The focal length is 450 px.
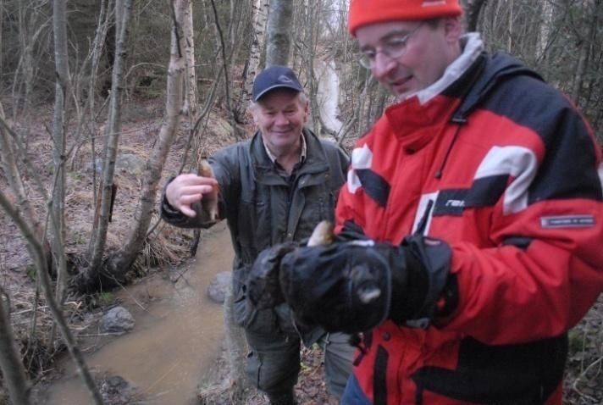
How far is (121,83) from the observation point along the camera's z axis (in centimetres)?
516

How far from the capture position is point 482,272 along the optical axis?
109 centimetres

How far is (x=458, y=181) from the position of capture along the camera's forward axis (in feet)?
4.15

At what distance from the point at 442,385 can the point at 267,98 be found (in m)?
1.85

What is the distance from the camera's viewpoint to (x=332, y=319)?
3.79 feet

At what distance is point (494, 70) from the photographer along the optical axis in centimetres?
130

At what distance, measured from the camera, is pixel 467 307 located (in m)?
1.10

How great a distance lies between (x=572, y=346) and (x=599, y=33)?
117 inches

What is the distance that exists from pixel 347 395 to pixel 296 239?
1045mm

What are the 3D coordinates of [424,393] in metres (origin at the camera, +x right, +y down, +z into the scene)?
(0.37, 0.58, 1.37)

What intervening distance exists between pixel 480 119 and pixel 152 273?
6.72m

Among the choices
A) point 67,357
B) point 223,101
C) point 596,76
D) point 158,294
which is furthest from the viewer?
point 223,101

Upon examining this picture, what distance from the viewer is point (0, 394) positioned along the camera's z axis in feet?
13.9

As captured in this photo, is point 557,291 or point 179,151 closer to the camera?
point 557,291

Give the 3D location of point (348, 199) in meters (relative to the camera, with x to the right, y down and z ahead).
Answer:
(0.18, -0.01, 1.70)

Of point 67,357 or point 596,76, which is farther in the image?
point 67,357

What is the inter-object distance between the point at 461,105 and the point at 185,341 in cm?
529

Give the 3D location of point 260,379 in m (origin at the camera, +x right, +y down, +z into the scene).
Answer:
(-0.27, 1.18, 3.03)

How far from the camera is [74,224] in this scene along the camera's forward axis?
732cm

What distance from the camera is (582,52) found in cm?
448

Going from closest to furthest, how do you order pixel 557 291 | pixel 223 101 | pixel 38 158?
pixel 557 291 → pixel 38 158 → pixel 223 101

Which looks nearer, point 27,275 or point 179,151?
point 27,275

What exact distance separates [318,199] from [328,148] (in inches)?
13.9
